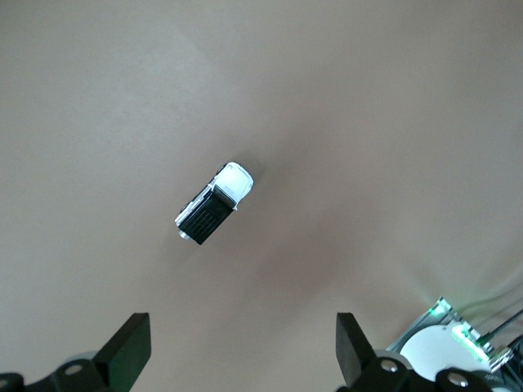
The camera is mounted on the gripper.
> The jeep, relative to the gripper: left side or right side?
left
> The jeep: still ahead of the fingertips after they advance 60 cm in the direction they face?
No.
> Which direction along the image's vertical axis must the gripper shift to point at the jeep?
up
